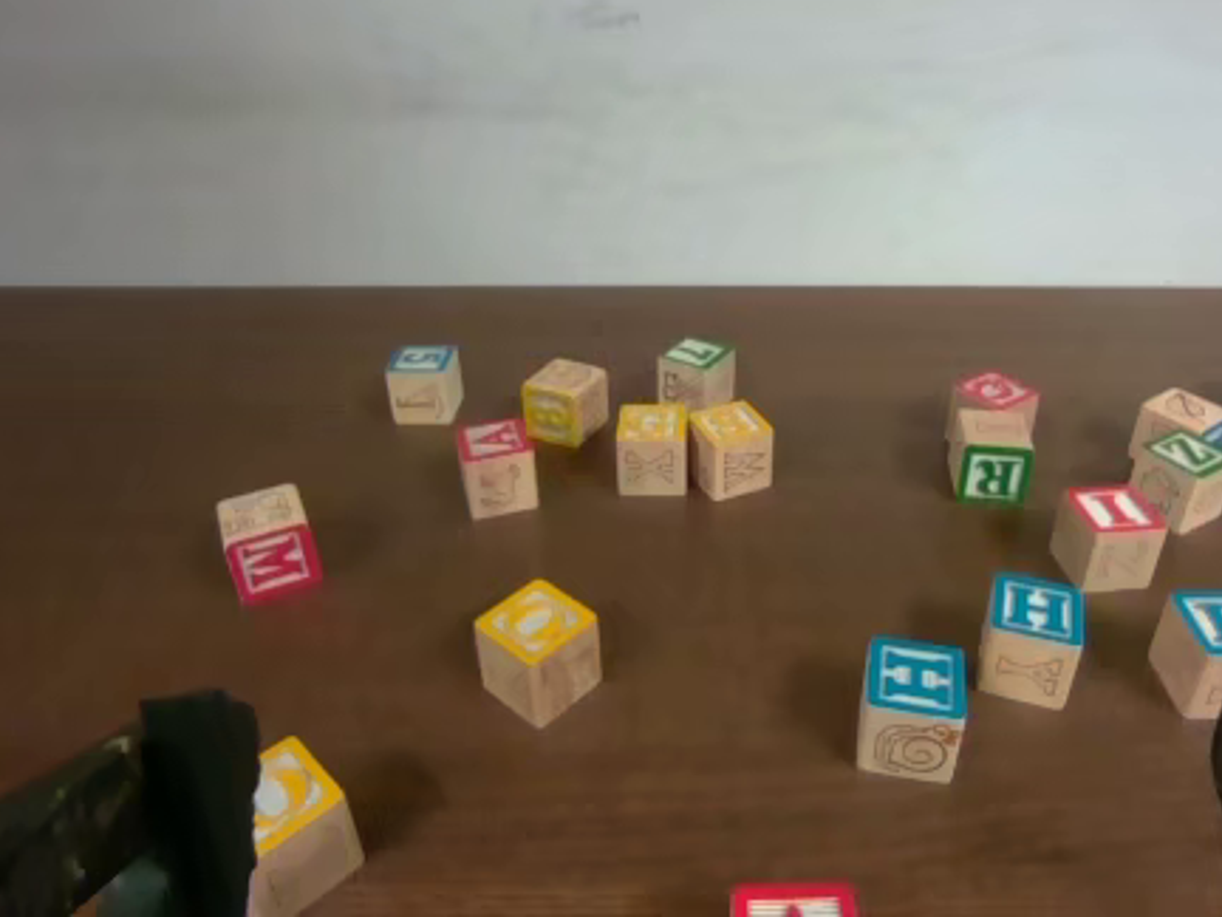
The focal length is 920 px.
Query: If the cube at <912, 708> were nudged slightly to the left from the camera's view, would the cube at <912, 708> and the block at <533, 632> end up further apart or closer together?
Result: closer together
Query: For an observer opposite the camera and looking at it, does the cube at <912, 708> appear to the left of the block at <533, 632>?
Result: yes
